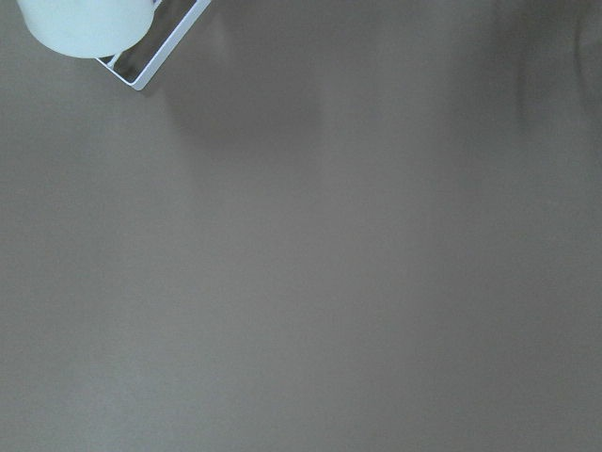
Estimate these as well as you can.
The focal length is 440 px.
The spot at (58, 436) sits 310 millimetres from the camera.
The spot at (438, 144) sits 348 millimetres from the camera.
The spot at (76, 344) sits 314 millimetres from the camera.
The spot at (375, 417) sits 332 millimetres from the camera.
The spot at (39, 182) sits 317 millimetres from the camera.
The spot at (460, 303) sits 343 millimetres from the camera.
